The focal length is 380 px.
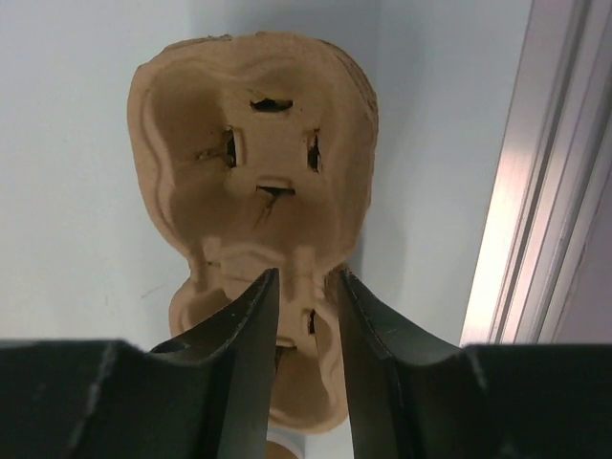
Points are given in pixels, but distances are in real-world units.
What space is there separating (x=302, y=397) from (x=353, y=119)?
0.167 metres

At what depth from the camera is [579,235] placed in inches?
9.28

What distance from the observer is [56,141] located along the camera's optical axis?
284 mm

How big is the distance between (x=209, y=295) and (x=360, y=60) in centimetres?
15.9

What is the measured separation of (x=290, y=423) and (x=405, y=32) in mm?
236

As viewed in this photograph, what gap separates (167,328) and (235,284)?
18.1cm

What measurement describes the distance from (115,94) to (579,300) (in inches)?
13.76

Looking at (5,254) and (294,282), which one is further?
(5,254)

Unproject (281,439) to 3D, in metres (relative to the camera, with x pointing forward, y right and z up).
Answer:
(0.337, -0.026, -0.188)

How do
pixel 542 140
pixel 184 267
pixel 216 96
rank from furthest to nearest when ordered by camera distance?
pixel 184 267
pixel 542 140
pixel 216 96

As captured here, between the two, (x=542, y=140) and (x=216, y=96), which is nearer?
(x=216, y=96)

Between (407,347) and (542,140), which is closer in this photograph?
(407,347)

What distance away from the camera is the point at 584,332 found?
252 mm

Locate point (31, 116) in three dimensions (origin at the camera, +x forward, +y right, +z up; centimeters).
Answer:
(28.1, -21.2, 8.8)

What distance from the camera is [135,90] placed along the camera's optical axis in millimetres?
155

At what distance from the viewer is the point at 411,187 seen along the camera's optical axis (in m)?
0.239

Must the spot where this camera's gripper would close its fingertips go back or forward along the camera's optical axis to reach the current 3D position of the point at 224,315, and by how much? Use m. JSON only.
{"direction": "back", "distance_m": 0.054}

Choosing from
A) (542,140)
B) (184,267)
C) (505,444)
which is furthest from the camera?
(184,267)

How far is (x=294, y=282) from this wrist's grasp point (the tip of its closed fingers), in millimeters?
45

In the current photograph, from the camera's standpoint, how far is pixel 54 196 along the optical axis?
0.998 ft

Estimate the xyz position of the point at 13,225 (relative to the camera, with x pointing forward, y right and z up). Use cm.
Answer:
(32.5, -26.1, 0.6)

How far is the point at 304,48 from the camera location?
0.135 metres

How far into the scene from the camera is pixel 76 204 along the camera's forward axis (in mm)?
303

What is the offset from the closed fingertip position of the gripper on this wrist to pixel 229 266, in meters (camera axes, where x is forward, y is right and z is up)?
(0.037, -0.039, 0.000)

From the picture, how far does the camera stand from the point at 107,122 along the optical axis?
27.0 cm

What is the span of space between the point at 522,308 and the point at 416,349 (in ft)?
0.739

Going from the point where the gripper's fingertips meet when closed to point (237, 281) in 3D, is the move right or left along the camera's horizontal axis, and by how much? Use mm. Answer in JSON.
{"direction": "left", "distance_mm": 35}
